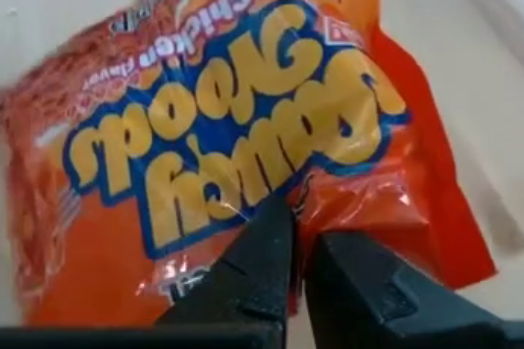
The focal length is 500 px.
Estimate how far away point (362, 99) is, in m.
0.102
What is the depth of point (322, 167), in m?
0.100
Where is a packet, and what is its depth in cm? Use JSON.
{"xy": [233, 96], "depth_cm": 11.7}
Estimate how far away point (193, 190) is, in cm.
11.4
